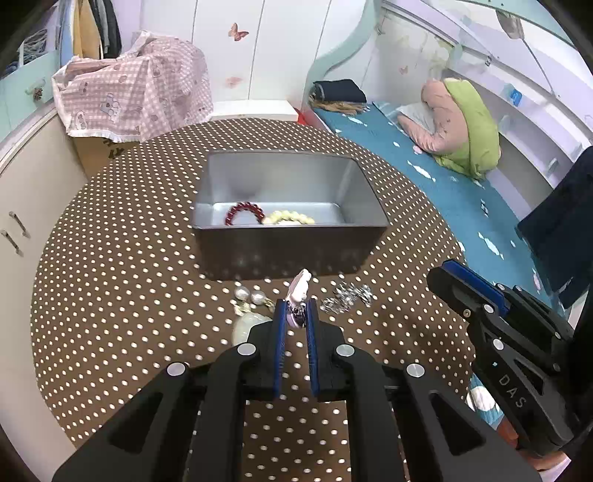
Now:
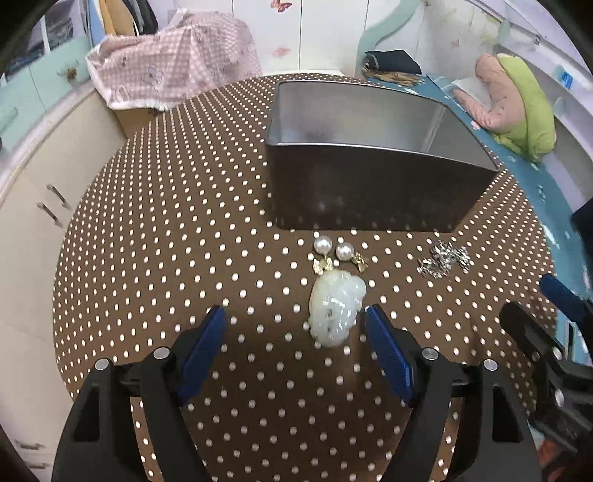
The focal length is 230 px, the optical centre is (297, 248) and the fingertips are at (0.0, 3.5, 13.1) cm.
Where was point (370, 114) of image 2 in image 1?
[288, 175]
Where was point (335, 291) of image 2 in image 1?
[249, 328]
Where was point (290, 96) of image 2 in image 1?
[219, 166]
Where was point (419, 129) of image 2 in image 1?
[333, 182]
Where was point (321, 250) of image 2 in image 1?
[240, 297]
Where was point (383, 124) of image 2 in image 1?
[302, 181]
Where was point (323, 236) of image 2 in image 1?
[241, 286]
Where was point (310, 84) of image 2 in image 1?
[238, 154]
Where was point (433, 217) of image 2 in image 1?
[338, 262]
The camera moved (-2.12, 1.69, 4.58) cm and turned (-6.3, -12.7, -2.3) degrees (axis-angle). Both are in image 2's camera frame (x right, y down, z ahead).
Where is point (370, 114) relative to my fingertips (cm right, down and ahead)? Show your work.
In image 1: (288, 175)
Lens distortion: too large to triangulate
Estimated depth ≈ 16.5 cm
Right of the camera ≈ 6.2 cm
Down from the camera ≈ -11.4 cm
Offset = (right, down, depth) - fingertips = (6.2, -11.4, 16.5) - (0.0, 3.5, 13.1) = (6.2, -14.9, 3.4) cm
Would the fingertips close on that exact spot? no
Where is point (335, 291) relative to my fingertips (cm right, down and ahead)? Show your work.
In image 1: (249, 328)
Lens distortion: too large to triangulate
Estimated depth ≈ 12.5 cm
Right of the camera = (x - centre x) * depth / focal length = (335 - 297) * 12.5 / 230 = 2.1 cm
Down from the camera = (y - centre y) * depth / focal length = (291 - 248) * 12.5 / 230 = 2.3 cm
Offset = (right, down, depth) - fingertips = (2.1, 2.3, 12.5) - (0.0, 3.5, 13.1) = (2.1, -1.2, -0.6) cm
Would the fingertips close on that exact spot? maybe
